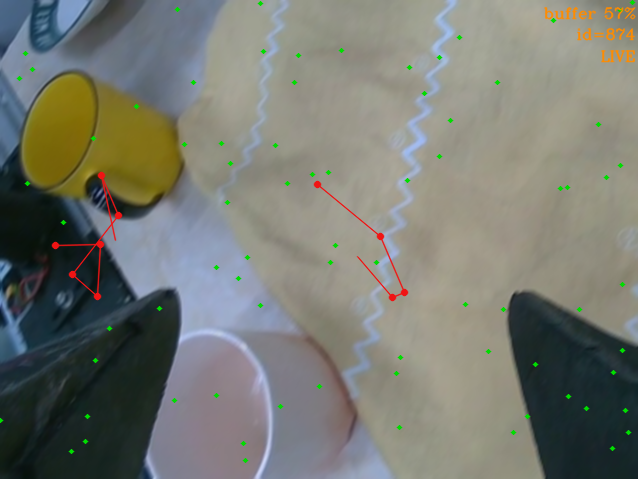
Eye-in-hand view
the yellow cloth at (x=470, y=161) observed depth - 302 millimeters
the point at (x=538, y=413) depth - 124 millimeters
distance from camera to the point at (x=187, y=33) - 474 millimeters
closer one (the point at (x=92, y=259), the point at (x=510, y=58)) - the point at (x=510, y=58)
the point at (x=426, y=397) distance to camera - 299 millimeters
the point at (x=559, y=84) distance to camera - 280 millimeters
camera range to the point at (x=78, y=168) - 376 millimeters
